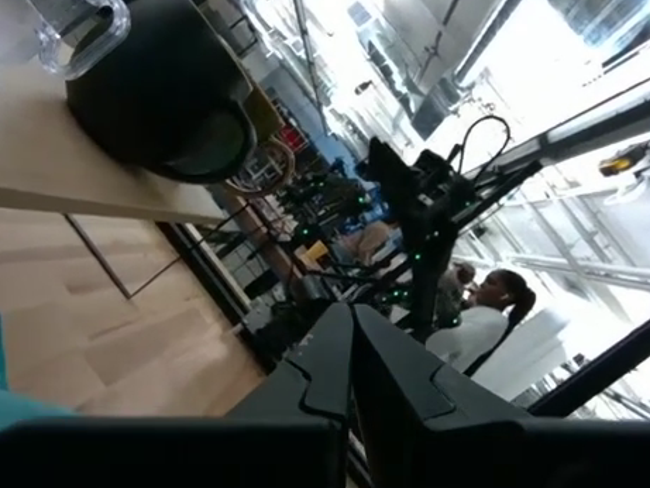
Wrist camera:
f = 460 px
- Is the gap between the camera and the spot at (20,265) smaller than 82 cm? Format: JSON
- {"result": true}
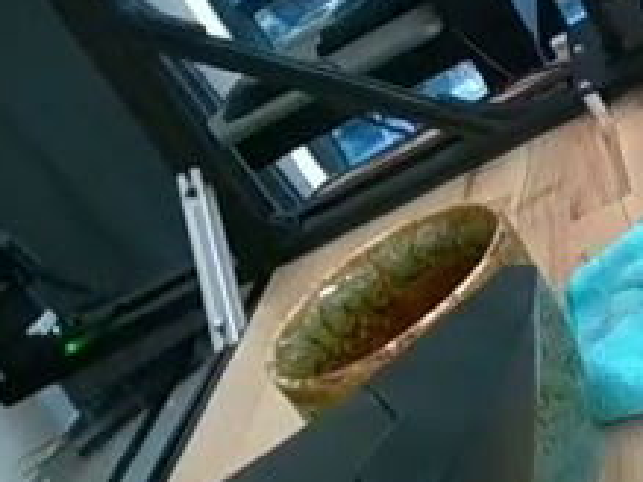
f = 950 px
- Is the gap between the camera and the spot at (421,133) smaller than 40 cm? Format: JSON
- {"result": false}
